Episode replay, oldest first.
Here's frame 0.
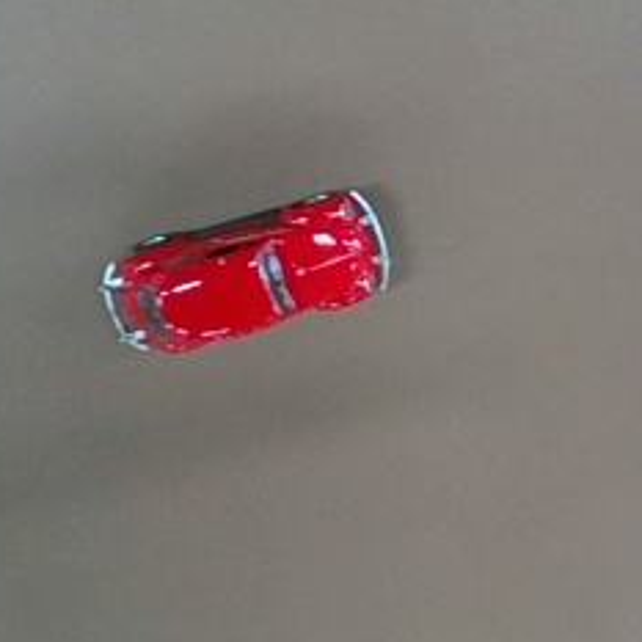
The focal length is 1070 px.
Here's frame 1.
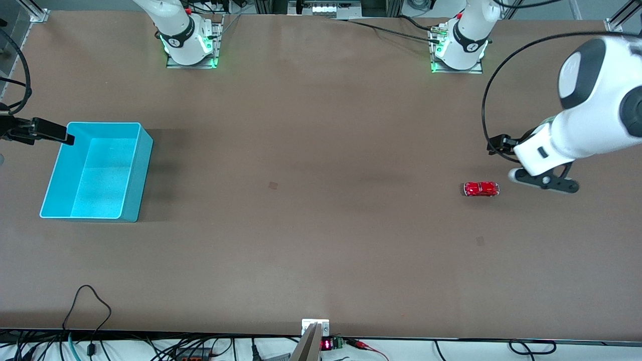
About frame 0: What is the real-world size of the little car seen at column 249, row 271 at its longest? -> approx. 120 millimeters
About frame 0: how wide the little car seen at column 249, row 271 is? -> approx. 47 millimeters
